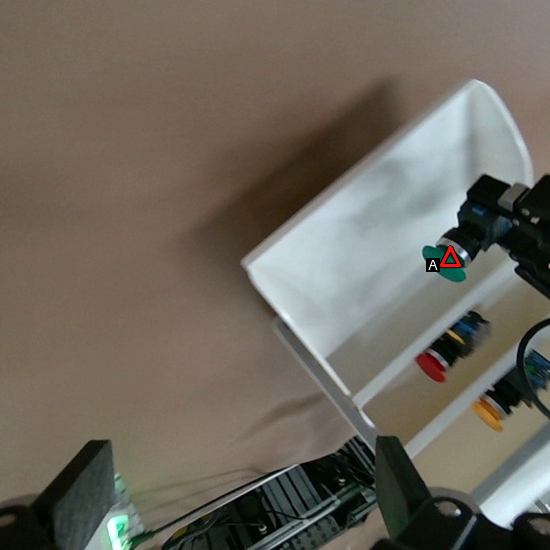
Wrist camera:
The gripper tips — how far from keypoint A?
11.6 in
